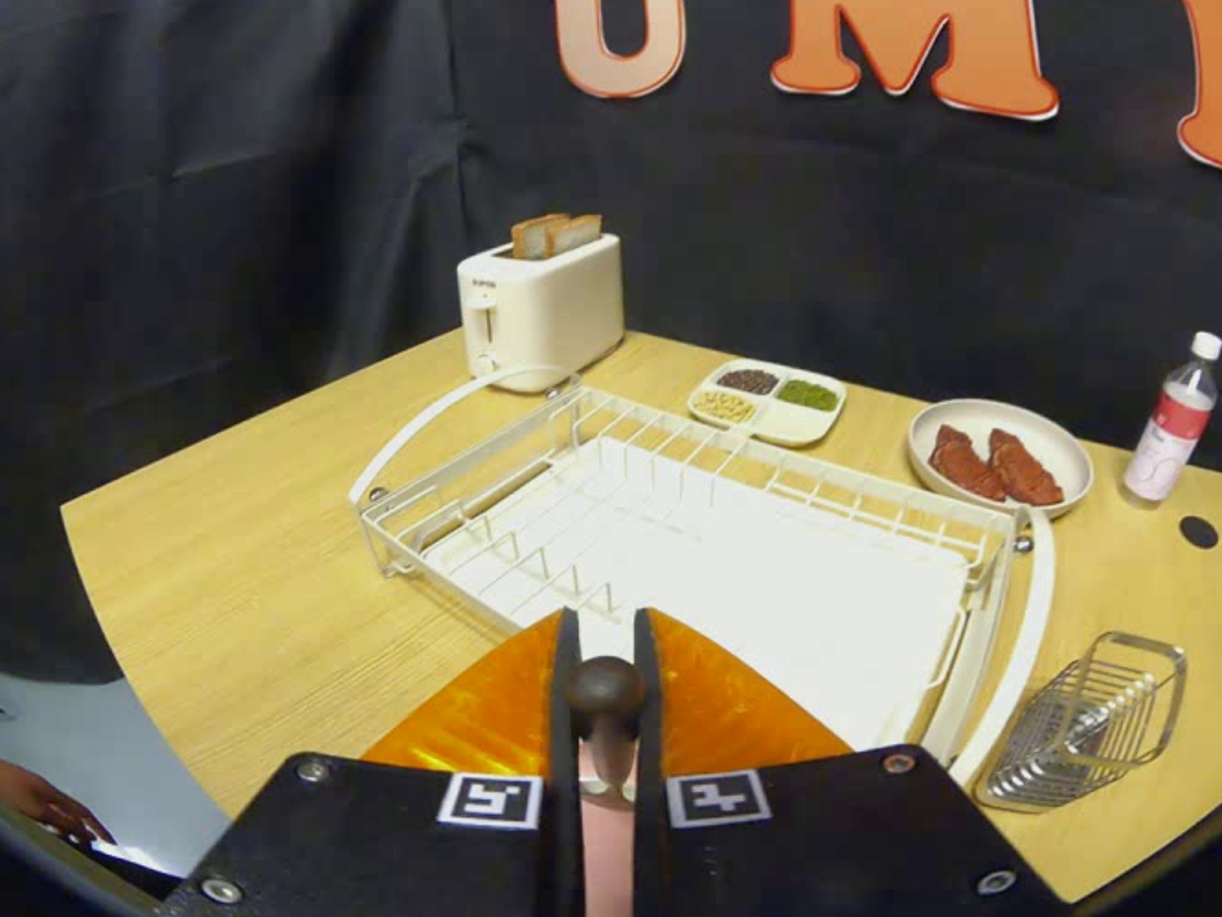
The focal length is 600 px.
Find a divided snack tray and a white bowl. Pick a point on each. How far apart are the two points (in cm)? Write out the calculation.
Divided snack tray: pixel (769, 397), depth ≈ 60.9 cm
White bowl: pixel (1000, 456), depth ≈ 47.7 cm
Gap in the image plane ≈ 21.2 cm
Depth gap = 60.9 - 47.7 = 13.2 cm
Distance = √(gap in the image plane² + depth gap²) = √(21.2² + 13.2²) = 25.0 cm
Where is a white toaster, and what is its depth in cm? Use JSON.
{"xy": [539, 305], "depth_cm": 59.1}
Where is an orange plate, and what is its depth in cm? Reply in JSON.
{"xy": [478, 717], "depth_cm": 8.8}
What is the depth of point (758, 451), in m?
0.429
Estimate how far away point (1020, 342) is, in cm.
57.2
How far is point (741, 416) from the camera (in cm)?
58.8
